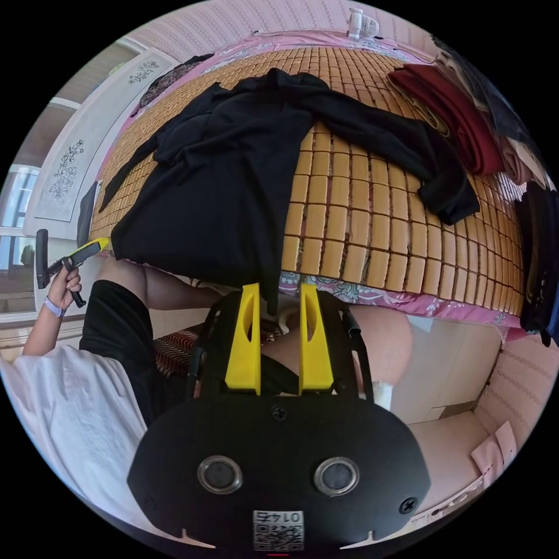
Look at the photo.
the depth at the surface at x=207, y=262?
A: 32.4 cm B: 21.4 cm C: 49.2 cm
A
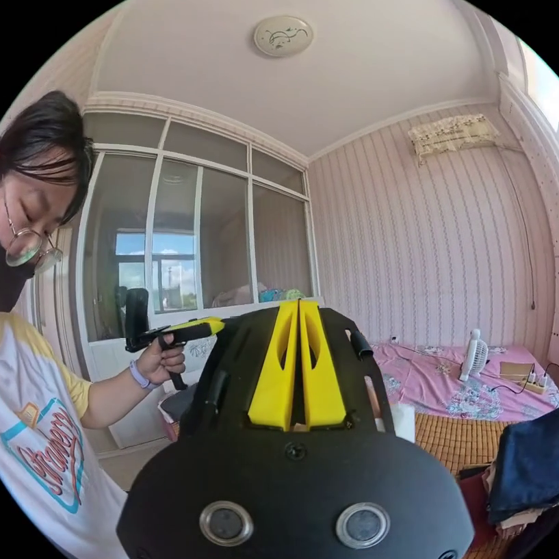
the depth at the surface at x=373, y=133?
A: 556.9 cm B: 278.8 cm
B
